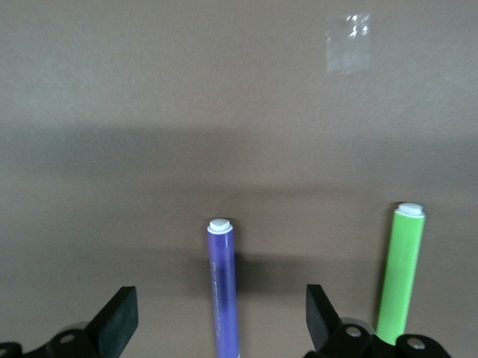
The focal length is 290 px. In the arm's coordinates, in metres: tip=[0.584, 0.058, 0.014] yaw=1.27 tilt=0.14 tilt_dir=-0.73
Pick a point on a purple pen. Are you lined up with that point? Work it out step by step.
Purple pen: at (219, 230)
Where the gripper would land: (226, 276)
Offset right in the picture ≈ -0.003 m
Offset up in the picture ≈ 0.029 m
Picture right, in the arm's axes = (cos(yaw), sin(yaw)) = (cos(1.27), sin(1.27)) = (0.296, 0.955)
Picture up, in the arm's axes = (-sin(yaw), cos(yaw)) = (-0.955, 0.296)
Move = offset right * picture right + offset up * picture up = -0.003 * (0.296, 0.955) + 0.029 * (-0.955, 0.296) = (-0.029, 0.006) m
Target = tip + move = (0.584, 0.058) + (-0.029, 0.006) = (0.555, 0.064) m
Length of the move = sqrt((-0.029)^2 + 0.006^2) = 0.030 m
Lined up (within 0.02 m)? 0.030 >= 0.02, so no
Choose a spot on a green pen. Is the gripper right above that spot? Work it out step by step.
Green pen: at (408, 216)
Where the gripper would land: (226, 276)
Offset right in the picture ≈ 0.108 m
Offset up in the picture ≈ 0.038 m
Picture right, in the arm's axes = (cos(yaw), sin(yaw)) = (cos(1.27), sin(1.27)) = (0.296, 0.955)
Picture up, in the arm's axes = (-sin(yaw), cos(yaw)) = (-0.955, 0.296)
Move = offset right * picture right + offset up * picture up = 0.108 * (0.296, 0.955) + 0.038 * (-0.955, 0.296) = (-0.004, 0.114) m
Target = tip + move = (0.584, 0.058) + (-0.004, 0.114) = (0.580, 0.172) m
Length of the move = sqrt((-0.004)^2 + 0.114^2) = 0.114 m
Lined up (within 0.02 m)? 0.114 >= 0.02, so no
